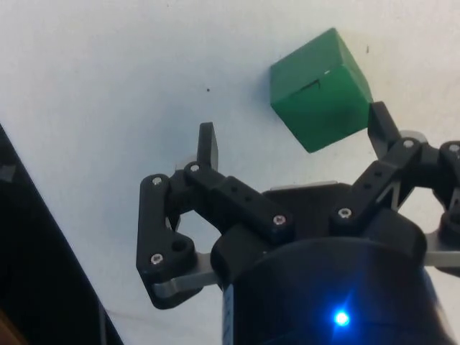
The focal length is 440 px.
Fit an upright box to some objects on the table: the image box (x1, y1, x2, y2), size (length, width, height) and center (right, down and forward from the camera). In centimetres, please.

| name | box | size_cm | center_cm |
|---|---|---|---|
| green cube | [270, 29, 372, 152] | [5.1, 4.9, 5.1] | [6.1, -5.5, 28.9] |

